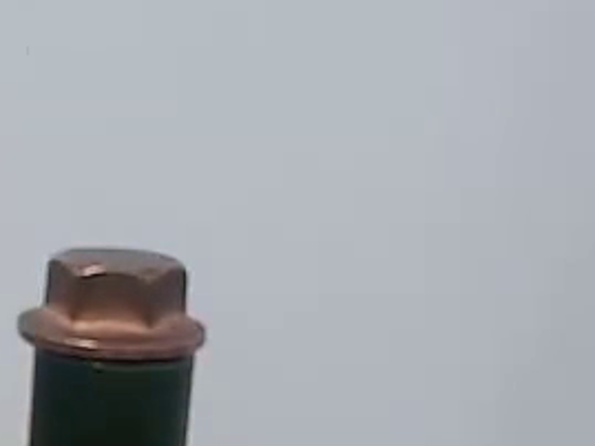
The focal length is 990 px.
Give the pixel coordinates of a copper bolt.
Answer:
(109, 305)

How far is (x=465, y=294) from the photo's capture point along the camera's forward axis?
40.4 centimetres

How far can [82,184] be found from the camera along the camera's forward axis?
411mm

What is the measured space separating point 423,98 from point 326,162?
4.4 cm

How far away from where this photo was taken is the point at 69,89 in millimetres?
406

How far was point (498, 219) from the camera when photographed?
399 millimetres

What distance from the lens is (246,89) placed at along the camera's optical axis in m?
0.400

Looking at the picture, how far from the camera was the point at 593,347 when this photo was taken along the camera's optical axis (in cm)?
40.2

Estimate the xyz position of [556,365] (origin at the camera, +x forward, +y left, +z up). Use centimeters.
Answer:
(40.5, -10.0, -5.6)

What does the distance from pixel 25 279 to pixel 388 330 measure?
155 millimetres

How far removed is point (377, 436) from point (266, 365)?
0.054 meters

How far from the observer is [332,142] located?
400mm

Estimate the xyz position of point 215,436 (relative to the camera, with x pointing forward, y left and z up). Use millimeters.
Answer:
(423, 35, -92)

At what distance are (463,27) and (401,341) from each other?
12.3 cm

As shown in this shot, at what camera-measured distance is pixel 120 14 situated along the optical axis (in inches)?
15.75
